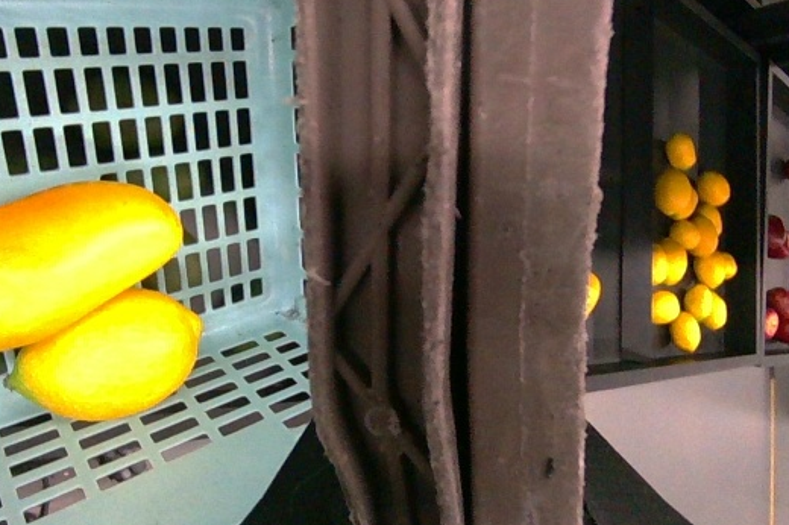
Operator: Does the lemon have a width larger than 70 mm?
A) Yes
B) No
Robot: B
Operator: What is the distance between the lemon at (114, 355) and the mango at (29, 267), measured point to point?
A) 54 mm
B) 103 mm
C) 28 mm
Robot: A
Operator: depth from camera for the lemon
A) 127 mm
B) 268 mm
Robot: B
